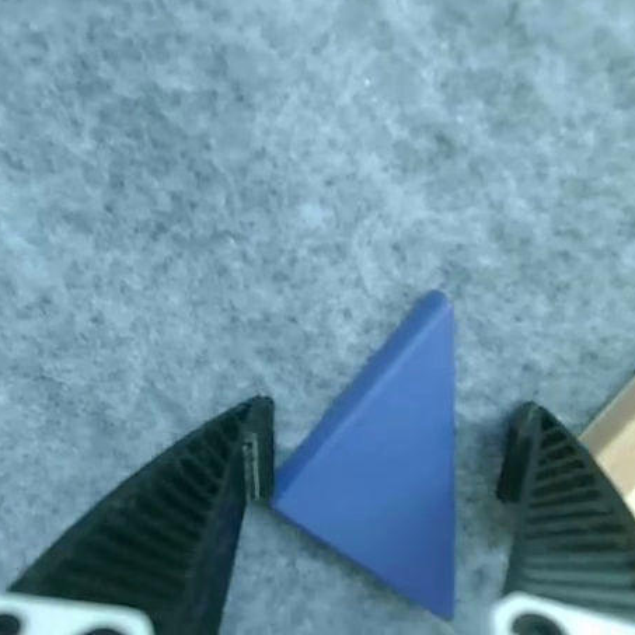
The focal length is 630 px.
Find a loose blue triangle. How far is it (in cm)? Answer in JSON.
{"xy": [388, 460], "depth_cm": 11.8}
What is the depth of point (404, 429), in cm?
11.6
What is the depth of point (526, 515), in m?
0.092
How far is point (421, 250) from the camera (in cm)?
11.3
